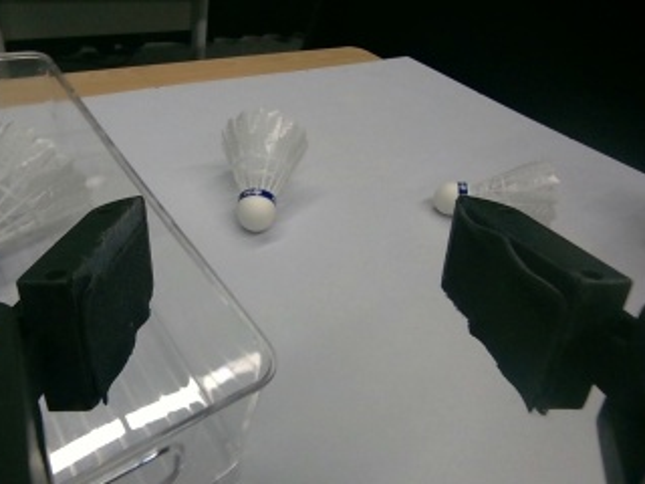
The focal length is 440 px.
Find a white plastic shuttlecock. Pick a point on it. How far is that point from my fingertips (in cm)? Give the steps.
Where the fingertips would meet: pixel (307, 250), depth ≈ 11.2 cm
White plastic shuttlecock: pixel (263, 136), depth ≈ 30.0 cm
Ahead = object depth - fingertip depth = 30.0 - 11.2 = 18.8 cm
Right of the fingertips ≈ -1.4 cm
Down from the fingertips ≈ -7.5 cm
Distance = sqrt(ahead^2 + right^2 + down^2) = sqrt(18.8^2 + (-1.4)^2 + (-7.5)^2) = 20.3 cm
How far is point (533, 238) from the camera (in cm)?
8.4
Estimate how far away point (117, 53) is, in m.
2.078
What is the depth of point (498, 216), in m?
0.093
